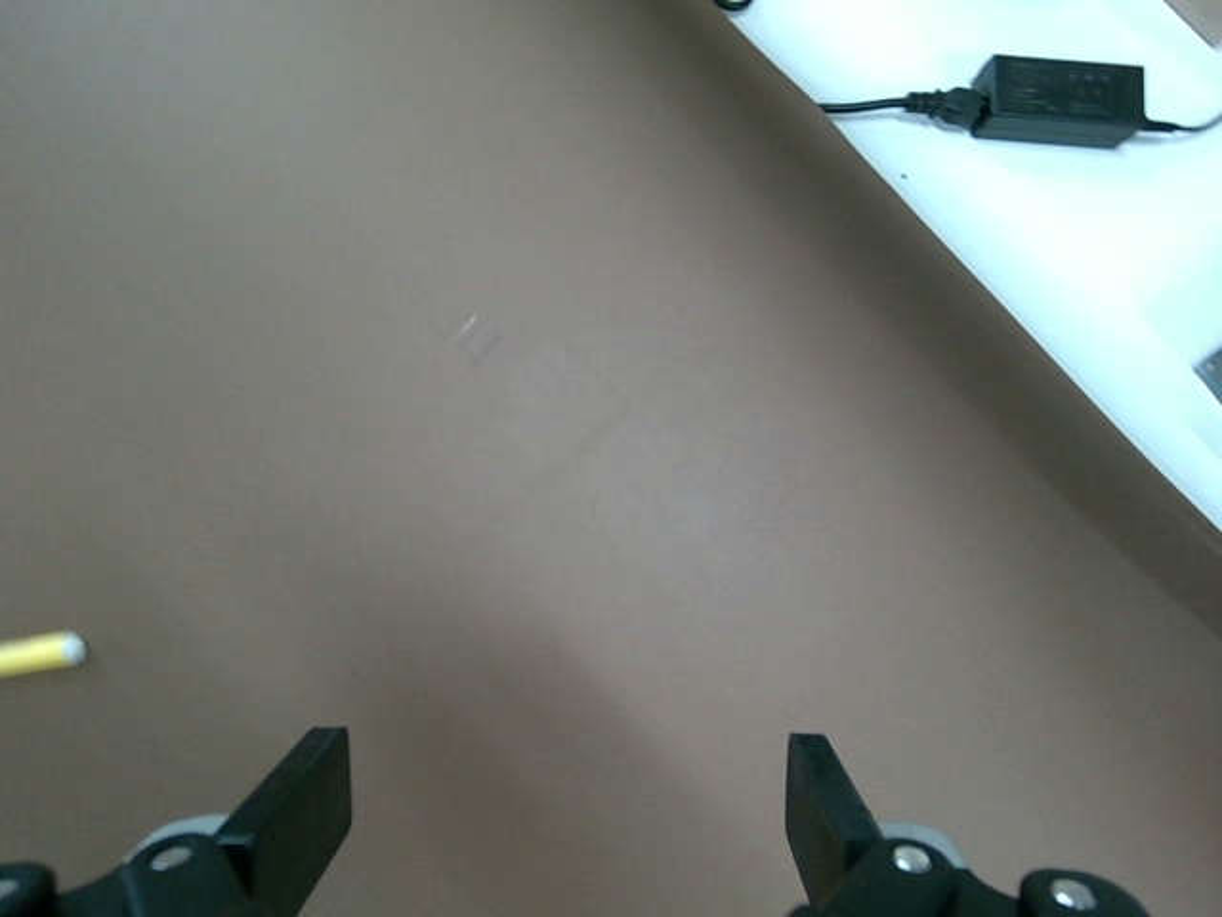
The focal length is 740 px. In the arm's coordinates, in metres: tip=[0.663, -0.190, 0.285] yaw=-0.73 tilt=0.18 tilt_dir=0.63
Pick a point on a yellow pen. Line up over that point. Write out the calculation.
Yellow pen: pixel (52, 650)
Where the gripper would land: (585, 610)
Offset right in the picture ≈ -0.313 m
Offset up in the picture ≈ -0.015 m
Picture right, in the arm's axes = (cos(yaw), sin(yaw)) = (cos(-0.73), sin(-0.73)) = (0.745, -0.667)
Picture up, in the arm's axes = (-sin(yaw), cos(yaw)) = (0.667, 0.745)
Move = offset right × picture right + offset up × picture up = -0.313 × (0.745, -0.667) + (-0.015) × (0.667, 0.745) = (-0.243, 0.198) m
Goal = tip + move = (0.663, -0.190) + (-0.243, 0.198) = (0.420, 0.008) m
Length of the move = √((-0.243)² + 0.198²) = 0.313 m
Lined up already (within 0.02 m)? 0.313 ≥ 0.02, so no
